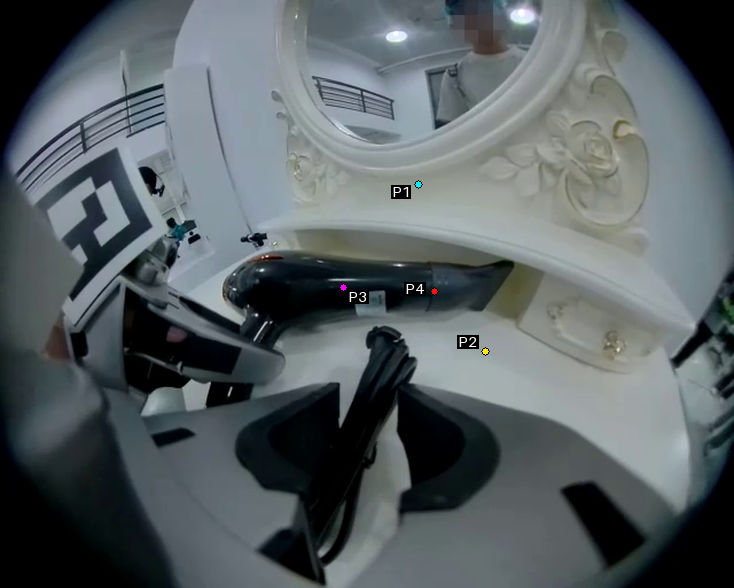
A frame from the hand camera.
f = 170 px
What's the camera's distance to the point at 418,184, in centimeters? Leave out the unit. 22.3
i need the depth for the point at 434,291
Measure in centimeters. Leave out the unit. 13.3
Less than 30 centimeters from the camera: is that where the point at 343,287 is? Yes.
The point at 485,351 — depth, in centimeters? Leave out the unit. 13.8
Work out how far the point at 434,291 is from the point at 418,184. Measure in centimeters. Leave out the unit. 18.4
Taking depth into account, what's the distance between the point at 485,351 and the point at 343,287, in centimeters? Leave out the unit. 14.1
